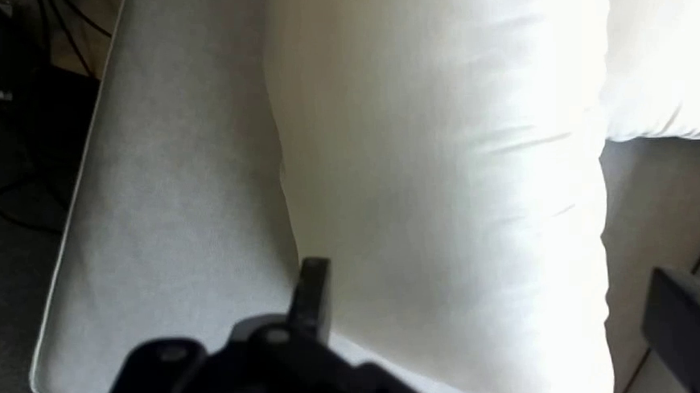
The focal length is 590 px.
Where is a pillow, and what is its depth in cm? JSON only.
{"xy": [436, 34], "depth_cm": 31.5}
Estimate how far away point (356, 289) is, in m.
0.431
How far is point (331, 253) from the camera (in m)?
0.431
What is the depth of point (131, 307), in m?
0.554
